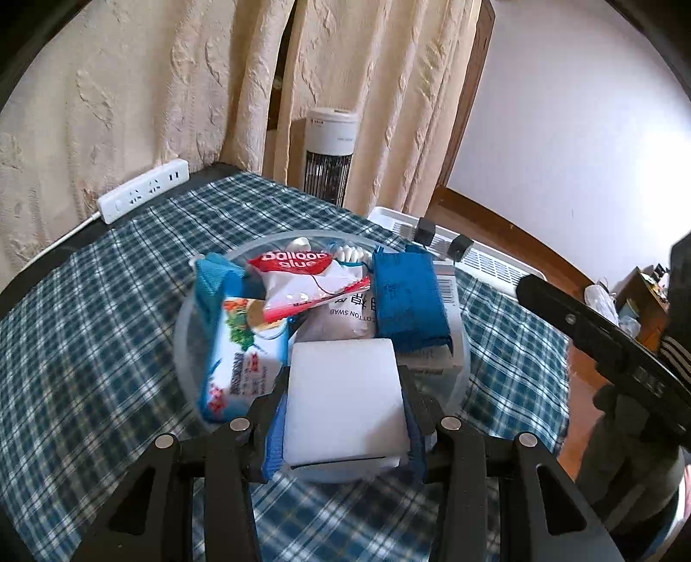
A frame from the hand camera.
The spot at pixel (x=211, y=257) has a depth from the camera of 177 millimeters.
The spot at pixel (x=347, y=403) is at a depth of 96 millimeters.
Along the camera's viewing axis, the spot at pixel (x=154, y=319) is 200 millimeters out.
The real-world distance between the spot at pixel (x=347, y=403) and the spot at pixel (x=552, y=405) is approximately 242 millimeters.
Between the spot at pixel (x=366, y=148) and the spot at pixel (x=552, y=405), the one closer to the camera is the spot at pixel (x=552, y=405).
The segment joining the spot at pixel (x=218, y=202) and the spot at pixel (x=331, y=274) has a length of 297 millimeters.
